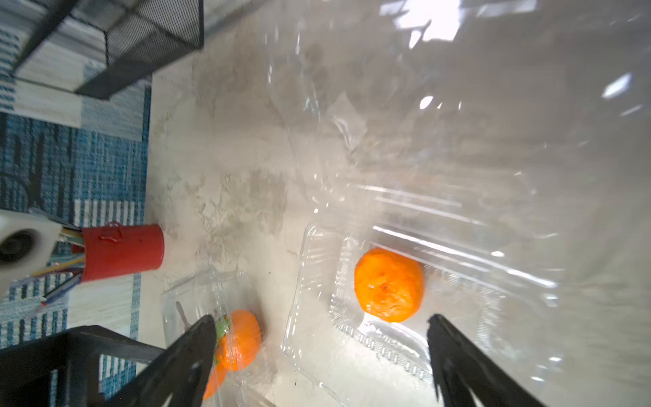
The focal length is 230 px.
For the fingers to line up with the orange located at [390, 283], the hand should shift 5.3 cm to the right.
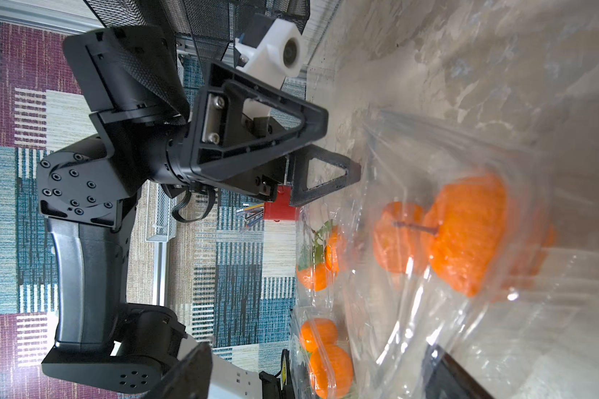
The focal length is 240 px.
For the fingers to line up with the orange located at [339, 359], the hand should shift 2.9 cm to the right.
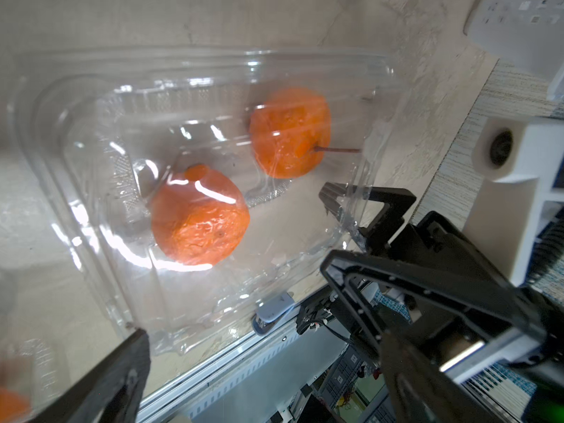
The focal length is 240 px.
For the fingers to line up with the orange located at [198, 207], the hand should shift 4.1 cm to the left.
